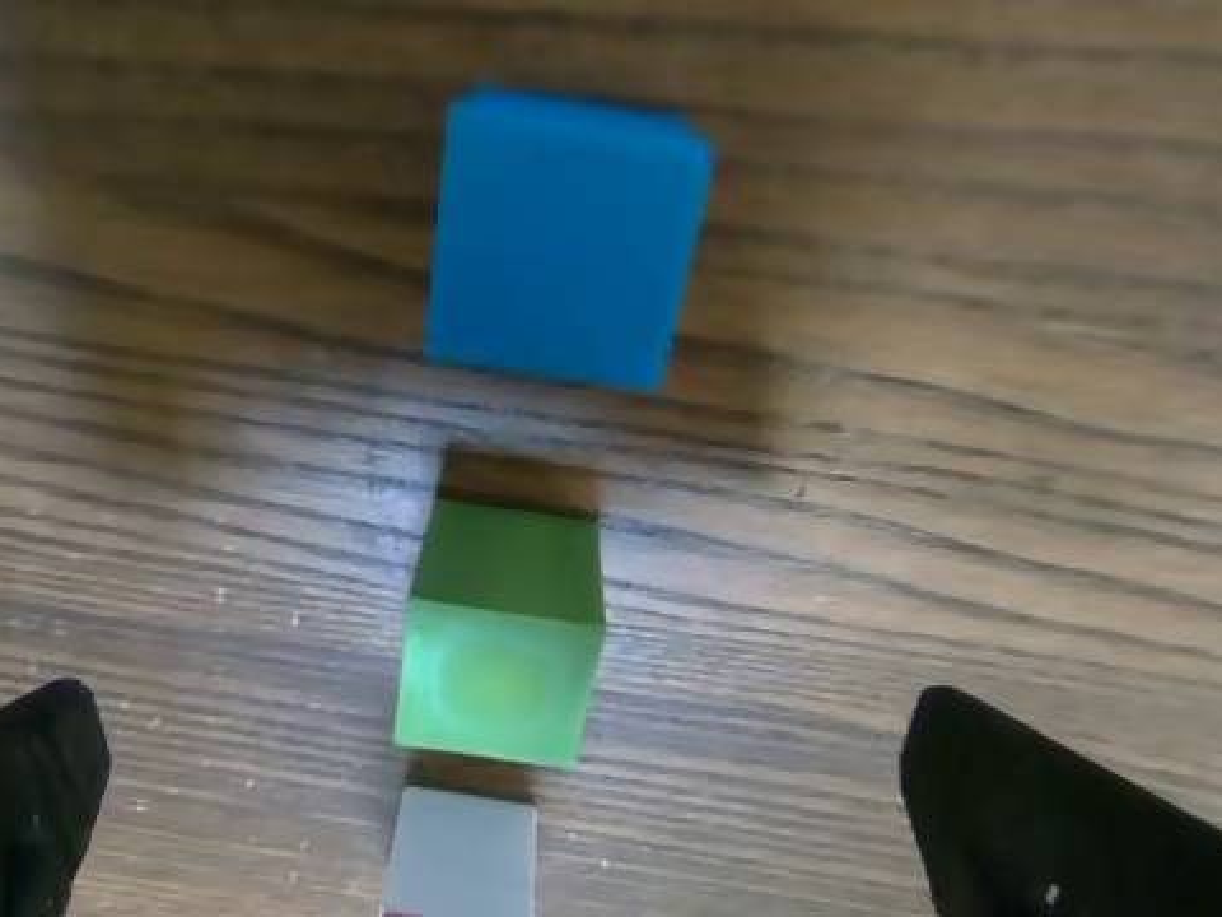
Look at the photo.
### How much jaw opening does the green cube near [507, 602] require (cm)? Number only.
2.5

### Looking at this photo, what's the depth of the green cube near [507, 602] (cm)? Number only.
10.8

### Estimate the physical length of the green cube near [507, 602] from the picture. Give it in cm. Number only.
3.5

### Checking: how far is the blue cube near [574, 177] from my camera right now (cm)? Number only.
8.2

